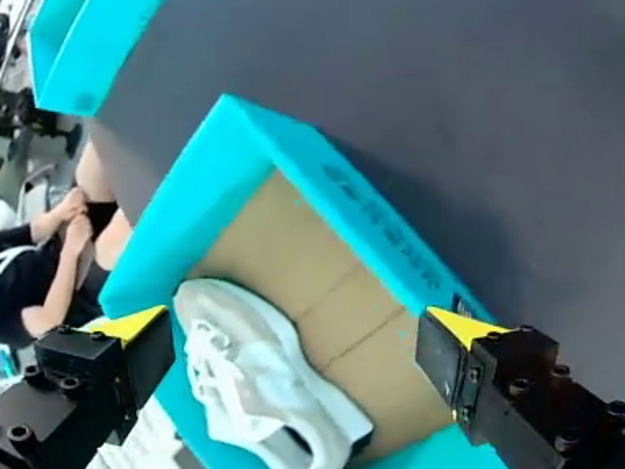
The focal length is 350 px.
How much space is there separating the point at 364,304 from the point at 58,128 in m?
3.038

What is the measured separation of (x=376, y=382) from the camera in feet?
1.170

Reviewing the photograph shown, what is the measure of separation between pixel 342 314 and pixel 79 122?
259.2 centimetres

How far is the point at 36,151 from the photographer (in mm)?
2026

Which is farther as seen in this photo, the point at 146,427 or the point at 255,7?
the point at 146,427

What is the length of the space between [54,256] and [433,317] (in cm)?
134.3

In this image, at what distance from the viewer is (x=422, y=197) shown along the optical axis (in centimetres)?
32.6

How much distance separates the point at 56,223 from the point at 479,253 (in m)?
1.319

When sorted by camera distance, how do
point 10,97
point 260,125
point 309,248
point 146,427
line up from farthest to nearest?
1. point 10,97
2. point 146,427
3. point 309,248
4. point 260,125

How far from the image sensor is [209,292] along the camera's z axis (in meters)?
0.382

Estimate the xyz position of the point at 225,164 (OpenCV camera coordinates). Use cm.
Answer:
(-8.4, -6.6, 32.1)

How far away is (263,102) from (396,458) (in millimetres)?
457

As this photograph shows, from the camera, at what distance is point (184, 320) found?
1.246 feet

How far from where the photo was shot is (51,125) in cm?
226.0

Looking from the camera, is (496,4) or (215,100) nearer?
(496,4)

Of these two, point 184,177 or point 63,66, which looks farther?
point 63,66

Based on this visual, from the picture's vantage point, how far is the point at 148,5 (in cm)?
46.7

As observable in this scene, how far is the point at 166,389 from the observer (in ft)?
1.114

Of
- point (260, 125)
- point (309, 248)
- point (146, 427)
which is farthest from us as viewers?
point (146, 427)

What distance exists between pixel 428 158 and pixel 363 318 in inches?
6.96

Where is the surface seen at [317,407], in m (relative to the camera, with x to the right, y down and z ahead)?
(0.007, 0.182, 0.331)

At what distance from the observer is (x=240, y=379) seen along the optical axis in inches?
12.42

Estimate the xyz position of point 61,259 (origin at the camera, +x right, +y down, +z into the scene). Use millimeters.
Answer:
(-830, 118, 941)
